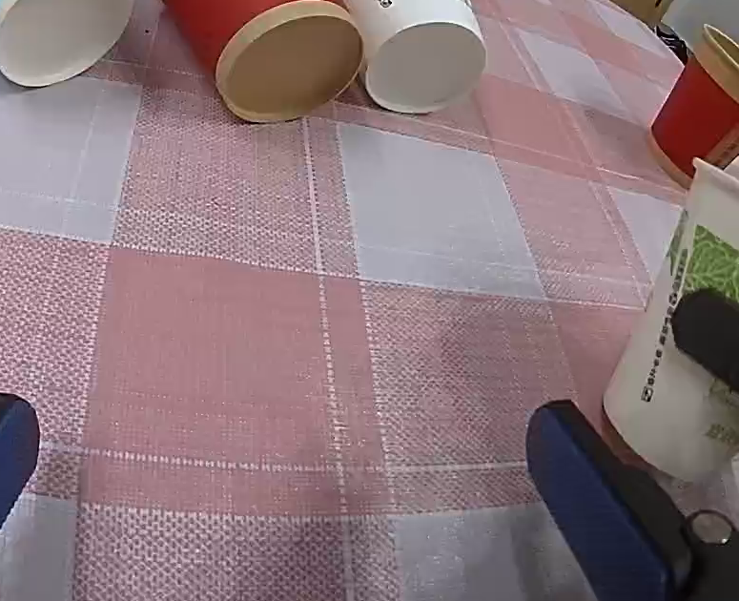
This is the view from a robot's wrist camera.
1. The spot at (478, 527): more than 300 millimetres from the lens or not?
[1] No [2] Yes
1
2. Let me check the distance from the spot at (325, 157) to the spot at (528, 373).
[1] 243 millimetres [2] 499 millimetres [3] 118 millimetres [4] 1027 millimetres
3
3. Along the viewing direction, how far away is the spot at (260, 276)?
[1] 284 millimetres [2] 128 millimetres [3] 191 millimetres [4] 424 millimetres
3
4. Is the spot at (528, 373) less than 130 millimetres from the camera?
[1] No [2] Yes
1
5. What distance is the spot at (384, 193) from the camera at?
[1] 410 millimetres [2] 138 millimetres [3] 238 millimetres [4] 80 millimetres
3
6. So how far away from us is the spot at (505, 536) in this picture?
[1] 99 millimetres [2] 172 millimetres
2
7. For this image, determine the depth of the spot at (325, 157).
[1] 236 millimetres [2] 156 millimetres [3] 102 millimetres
1
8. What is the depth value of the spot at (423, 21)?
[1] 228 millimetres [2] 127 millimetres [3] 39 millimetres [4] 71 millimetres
1
